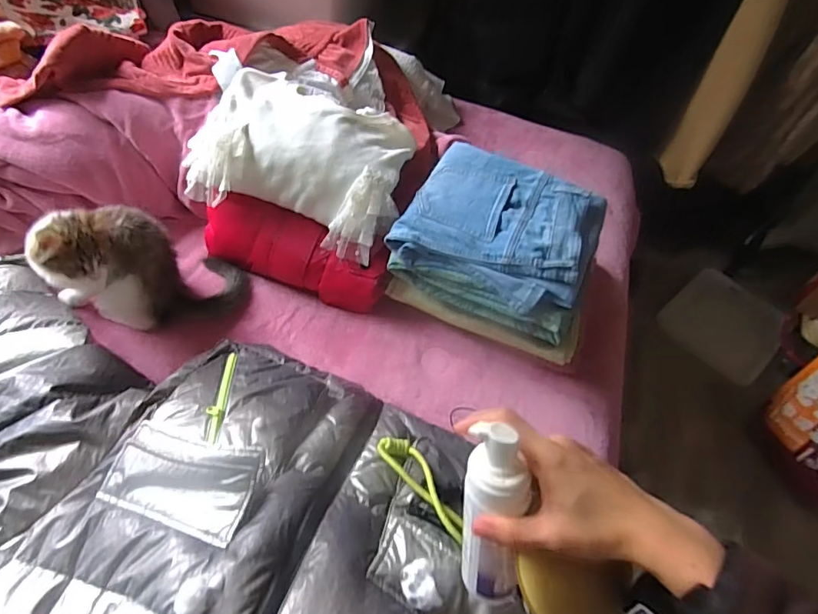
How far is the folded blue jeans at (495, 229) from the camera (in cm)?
71.5
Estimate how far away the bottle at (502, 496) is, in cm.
37.0
